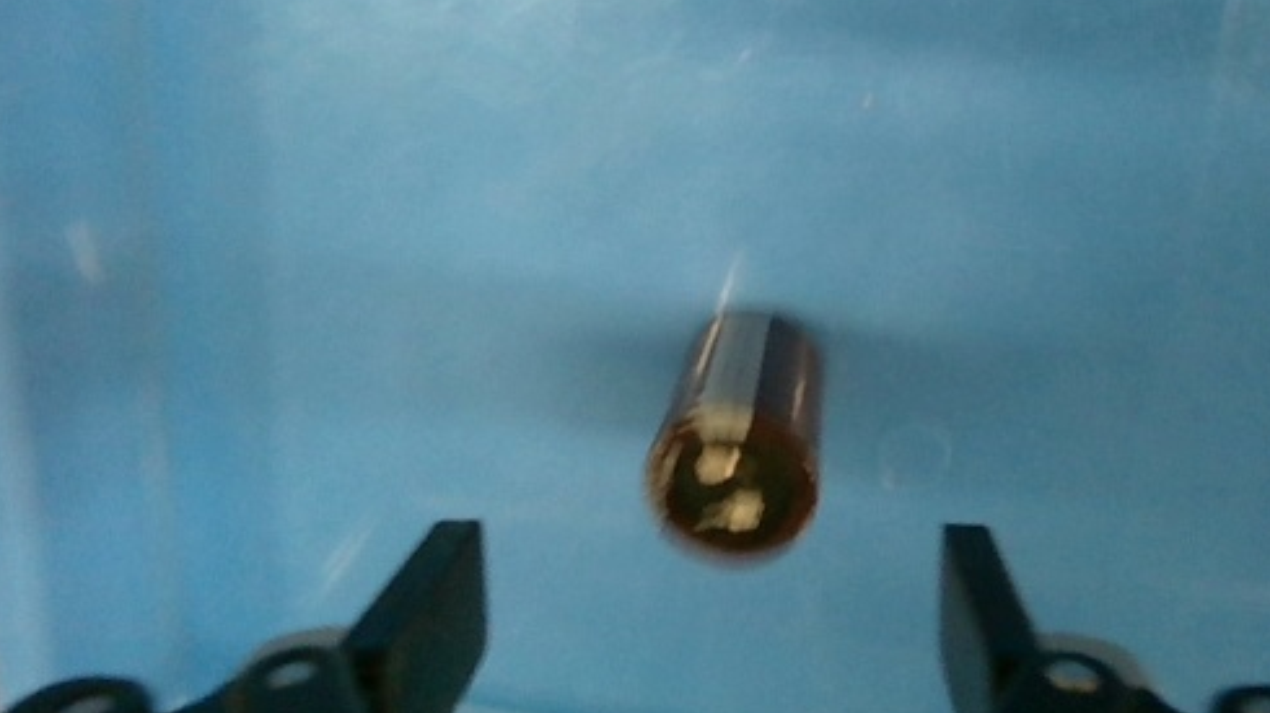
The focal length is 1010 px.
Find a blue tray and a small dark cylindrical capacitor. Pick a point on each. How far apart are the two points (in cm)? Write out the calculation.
Blue tray: pixel (405, 58), depth ~ 20.2 cm
Small dark cylindrical capacitor: pixel (732, 455), depth ~ 16.6 cm
Offset across the image ~ 9.8 cm
Depth offset = 20.2 - 16.6 = 3.6 cm
Distance = sqrt(offset across the image**2 + depth offset**2) = sqrt(9.8**2 + 3.6**2) = 10.4 cm
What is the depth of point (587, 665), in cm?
24.3
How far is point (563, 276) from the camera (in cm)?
21.4
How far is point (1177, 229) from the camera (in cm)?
20.3
